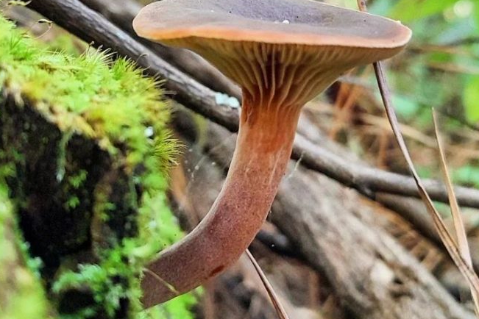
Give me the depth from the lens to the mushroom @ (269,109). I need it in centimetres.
17.4 cm.

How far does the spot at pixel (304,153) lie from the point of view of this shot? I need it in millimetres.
204 mm.

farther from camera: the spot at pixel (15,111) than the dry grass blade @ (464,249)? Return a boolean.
False

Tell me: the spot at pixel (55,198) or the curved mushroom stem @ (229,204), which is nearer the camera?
The spot at pixel (55,198).

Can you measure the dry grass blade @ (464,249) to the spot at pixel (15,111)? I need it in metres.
0.100 m.

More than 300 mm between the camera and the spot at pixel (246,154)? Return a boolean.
False

